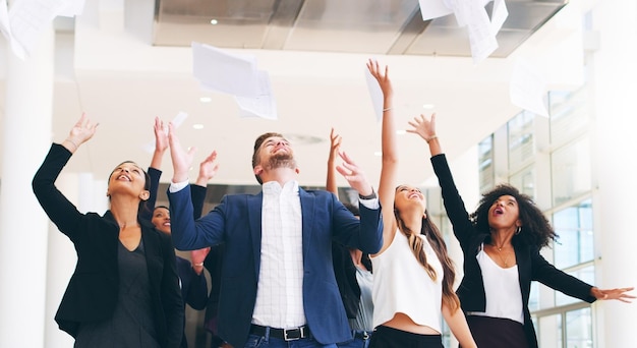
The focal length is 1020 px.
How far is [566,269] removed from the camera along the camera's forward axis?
15914mm

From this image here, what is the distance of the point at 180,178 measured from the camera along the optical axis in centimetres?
404

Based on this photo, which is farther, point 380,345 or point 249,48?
point 249,48

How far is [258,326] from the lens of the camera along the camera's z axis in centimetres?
411

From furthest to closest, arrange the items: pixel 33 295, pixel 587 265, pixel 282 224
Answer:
pixel 587 265, pixel 33 295, pixel 282 224

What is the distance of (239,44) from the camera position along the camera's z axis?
32.6 ft

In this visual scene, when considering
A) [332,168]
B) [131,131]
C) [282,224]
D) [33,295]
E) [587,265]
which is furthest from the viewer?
[587,265]

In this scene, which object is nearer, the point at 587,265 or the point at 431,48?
the point at 431,48

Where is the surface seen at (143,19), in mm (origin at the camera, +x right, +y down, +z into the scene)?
(-1717, -1517, 9992)

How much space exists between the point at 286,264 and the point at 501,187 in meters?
2.24

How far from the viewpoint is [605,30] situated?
9.18 meters

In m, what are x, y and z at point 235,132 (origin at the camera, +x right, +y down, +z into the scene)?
(-1.03, -0.51, 12.67)

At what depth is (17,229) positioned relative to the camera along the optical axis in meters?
9.02

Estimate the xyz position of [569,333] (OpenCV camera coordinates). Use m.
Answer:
(3.84, 2.44, 15.53)

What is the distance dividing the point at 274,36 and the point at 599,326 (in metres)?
7.33

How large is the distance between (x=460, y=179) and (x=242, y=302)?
37.4ft

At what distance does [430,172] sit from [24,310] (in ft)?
26.3

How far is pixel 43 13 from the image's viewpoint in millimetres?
4789

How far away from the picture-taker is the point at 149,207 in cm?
497

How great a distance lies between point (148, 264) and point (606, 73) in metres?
5.88

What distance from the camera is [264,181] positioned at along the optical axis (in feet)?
14.8

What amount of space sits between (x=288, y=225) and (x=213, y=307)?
154cm

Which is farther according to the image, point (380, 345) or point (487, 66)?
point (487, 66)
